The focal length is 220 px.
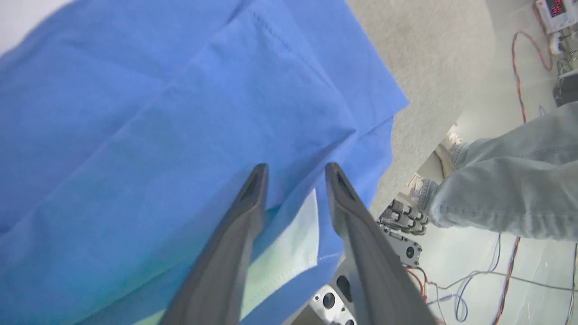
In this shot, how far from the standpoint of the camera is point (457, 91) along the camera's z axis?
0.233 meters

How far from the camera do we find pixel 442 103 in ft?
0.726

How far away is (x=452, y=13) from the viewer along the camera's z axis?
22.8 centimetres

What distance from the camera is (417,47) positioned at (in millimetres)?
206

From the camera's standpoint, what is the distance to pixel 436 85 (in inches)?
8.54

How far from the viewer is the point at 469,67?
24.5 cm

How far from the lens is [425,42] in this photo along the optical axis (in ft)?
0.690

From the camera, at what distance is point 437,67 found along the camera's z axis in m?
0.218

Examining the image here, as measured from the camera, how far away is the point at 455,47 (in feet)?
0.762
